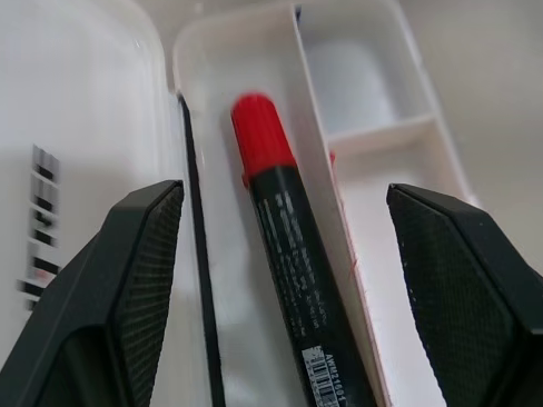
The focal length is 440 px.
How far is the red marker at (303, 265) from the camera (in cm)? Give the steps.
True span ≈ 1.8 cm
Opposite edges: (272, 275), (327, 258)
Span in pixels = √((327 − 272)² + (275 − 258)²) = 58 px
Distance from the camera = focal length × true span / span in pixels = 440 × 1.8 / 58 = 13.7 cm
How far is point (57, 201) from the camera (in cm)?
11.3
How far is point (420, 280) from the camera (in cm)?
8.7
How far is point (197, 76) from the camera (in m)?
0.181
